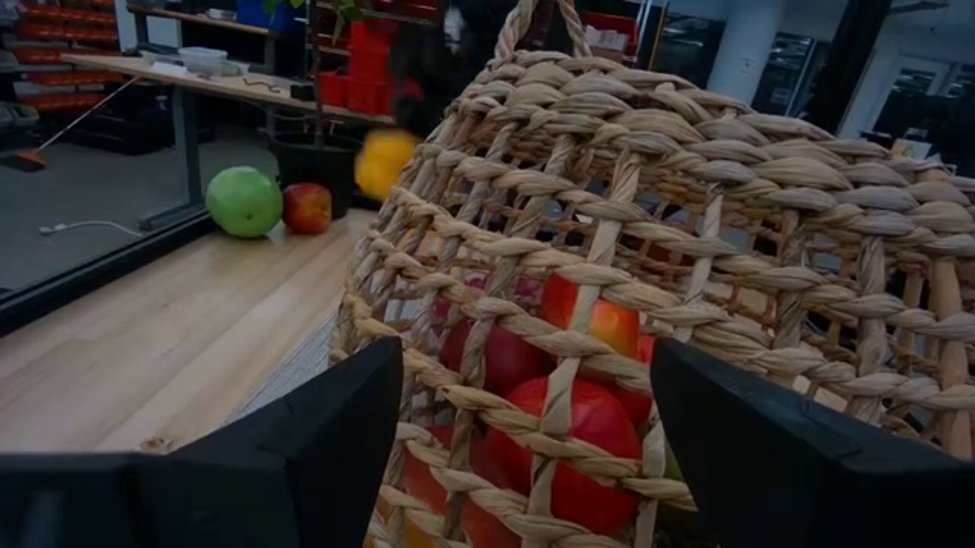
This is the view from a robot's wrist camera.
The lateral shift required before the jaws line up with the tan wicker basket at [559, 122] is 1.2 centimeters right.
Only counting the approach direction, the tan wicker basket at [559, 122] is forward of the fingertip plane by 7.3 centimeters.
